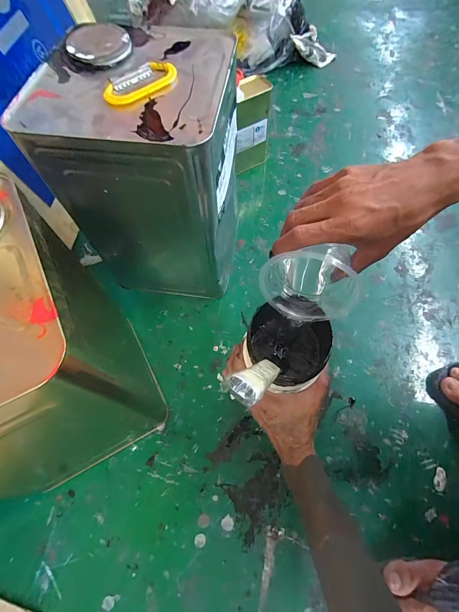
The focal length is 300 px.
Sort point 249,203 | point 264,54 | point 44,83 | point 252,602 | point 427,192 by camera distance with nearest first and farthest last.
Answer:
point 427,192
point 44,83
point 252,602
point 249,203
point 264,54

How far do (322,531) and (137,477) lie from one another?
0.977 ft

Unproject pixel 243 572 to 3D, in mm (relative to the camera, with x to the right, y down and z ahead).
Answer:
(20, 380, 420)

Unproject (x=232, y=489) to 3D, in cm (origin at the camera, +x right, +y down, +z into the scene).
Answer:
(0.5, 29.2, 47.1)

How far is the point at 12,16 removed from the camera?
530mm

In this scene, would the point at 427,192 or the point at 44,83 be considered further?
the point at 44,83

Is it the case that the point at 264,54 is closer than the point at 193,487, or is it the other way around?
the point at 193,487

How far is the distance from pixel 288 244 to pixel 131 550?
1.624ft

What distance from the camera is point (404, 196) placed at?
274 millimetres

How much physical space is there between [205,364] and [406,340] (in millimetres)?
394

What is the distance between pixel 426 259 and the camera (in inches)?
25.17

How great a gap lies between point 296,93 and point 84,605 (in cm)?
123.4

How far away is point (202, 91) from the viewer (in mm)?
356

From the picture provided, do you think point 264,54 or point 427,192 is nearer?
point 427,192

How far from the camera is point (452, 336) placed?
570mm

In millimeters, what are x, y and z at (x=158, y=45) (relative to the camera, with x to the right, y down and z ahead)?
(-96, -353, 402)

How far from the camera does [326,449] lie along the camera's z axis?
0.49m

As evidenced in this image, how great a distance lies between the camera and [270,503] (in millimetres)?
461

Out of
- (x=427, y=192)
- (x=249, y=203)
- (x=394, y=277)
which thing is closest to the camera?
(x=427, y=192)

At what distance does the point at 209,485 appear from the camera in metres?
0.47

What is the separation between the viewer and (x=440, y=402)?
520 millimetres

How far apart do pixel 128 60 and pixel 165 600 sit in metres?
0.73

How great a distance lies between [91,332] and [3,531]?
31.5cm
